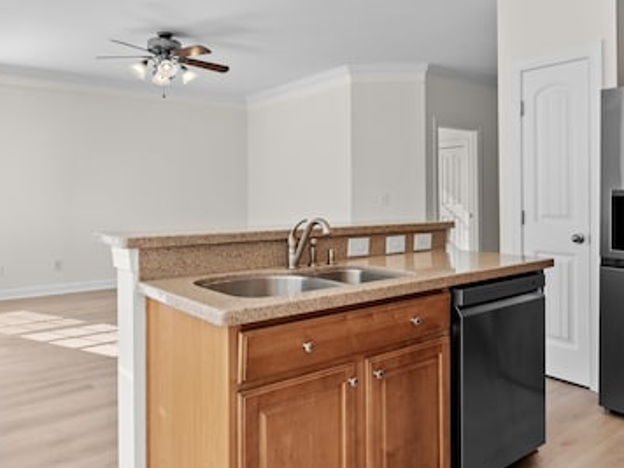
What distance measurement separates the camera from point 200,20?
15.5 ft

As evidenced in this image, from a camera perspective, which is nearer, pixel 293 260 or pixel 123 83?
pixel 293 260

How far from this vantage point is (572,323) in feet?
11.3

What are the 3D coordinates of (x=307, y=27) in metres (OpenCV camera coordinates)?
(-0.03, -1.85, 4.91)

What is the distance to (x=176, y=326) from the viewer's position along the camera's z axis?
1.80 meters

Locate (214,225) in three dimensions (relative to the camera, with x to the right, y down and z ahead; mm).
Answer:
(-1402, -148, 8319)

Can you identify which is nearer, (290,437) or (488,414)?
(290,437)

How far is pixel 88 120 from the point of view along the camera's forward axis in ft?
23.1

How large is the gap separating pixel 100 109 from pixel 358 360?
632cm

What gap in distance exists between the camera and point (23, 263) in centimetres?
674

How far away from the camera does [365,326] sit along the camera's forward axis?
183cm

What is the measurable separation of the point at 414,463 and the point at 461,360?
0.40m

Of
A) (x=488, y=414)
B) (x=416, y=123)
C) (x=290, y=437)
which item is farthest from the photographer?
(x=416, y=123)

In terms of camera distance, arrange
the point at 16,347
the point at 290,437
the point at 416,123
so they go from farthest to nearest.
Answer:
the point at 416,123 → the point at 16,347 → the point at 290,437

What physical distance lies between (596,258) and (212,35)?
3.81 meters

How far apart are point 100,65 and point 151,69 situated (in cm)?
96

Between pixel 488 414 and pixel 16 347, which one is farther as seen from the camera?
pixel 16 347

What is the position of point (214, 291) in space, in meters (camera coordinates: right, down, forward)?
(-0.32, 0.19, 1.91)

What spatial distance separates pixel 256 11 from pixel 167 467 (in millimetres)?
3665

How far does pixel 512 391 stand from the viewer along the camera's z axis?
231 centimetres

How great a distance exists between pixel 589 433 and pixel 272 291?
180cm

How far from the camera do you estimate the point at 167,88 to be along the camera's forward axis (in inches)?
291

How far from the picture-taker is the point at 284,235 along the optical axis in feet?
7.82
